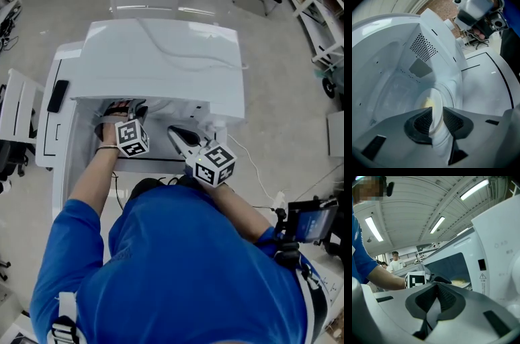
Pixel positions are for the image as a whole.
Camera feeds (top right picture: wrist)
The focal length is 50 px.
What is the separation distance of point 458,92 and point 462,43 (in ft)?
0.533

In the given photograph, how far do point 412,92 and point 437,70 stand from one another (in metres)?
0.195

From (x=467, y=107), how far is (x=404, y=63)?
27.3 centimetres

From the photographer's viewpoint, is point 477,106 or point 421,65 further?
point 421,65

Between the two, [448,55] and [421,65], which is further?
[421,65]

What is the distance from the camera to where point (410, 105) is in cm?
24.6

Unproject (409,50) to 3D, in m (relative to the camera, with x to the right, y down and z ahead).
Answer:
(-0.080, -0.102, 0.123)

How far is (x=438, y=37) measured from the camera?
0.095 metres

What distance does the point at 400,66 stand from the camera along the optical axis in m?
0.193

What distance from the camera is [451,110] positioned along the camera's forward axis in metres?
0.073

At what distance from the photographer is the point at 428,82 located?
0.247 m

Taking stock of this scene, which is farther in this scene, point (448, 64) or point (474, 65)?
point (474, 65)

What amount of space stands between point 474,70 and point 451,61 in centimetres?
11.1

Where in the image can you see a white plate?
(436,98)

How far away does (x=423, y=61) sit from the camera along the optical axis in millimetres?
153

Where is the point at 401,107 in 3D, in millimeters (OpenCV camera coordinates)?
(-177, 118, 210)

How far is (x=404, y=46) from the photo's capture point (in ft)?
0.360

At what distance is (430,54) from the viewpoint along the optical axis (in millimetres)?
130
